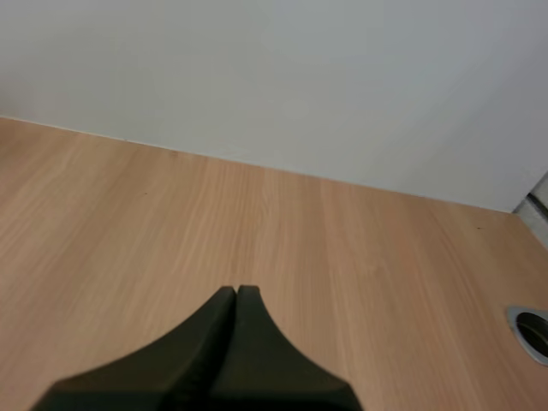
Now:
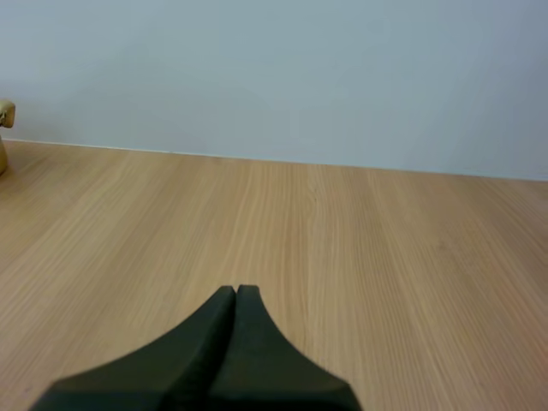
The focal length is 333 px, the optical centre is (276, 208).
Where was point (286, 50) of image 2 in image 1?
[254, 55]
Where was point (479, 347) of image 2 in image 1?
[390, 374]
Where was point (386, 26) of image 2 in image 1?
[356, 48]
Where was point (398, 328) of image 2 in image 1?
[324, 354]
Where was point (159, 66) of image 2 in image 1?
[117, 50]
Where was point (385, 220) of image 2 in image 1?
[330, 239]
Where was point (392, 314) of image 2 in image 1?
[321, 339]
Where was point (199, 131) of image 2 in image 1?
[157, 122]
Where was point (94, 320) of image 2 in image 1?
[29, 335]
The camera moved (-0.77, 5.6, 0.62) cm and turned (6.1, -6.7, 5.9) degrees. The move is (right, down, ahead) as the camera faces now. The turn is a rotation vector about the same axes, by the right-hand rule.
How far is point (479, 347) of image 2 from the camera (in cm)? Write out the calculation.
In image 1: (390, 374)
Lens distortion: small
With the camera's turn undone = (390, 374) rotated by (-6.1, 6.7, -5.9) degrees = (465, 415)
Parallax in y = 415 - 347 = 68 px
Pixels from centre = 415 - 208 = 207 px
Depth = (focal length * move down - pixels from centre * move ahead) / parallax = (333 * 5.6 - 207 * 0.62) / 68 = (1864.8 - 128.34) / 68 = 1736.46 / 68 = 25.5 cm
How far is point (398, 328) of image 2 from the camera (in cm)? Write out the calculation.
In image 1: (324, 354)
Lens distortion: small
With the camera's turn undone = (324, 354) rotated by (-6.1, 6.7, -5.9) degrees = (387, 395)
Parallax in y = 395 - 328 = 67 px
Pixels from centre = 395 - 208 = 187 px
Depth = (focal length * move down - pixels from centre * move ahead) / parallax = (333 * 5.6 - 187 * 0.62) / 67 = (1864.8 - 115.94) / 67 = 1748.86 / 67 = 26.1 cm
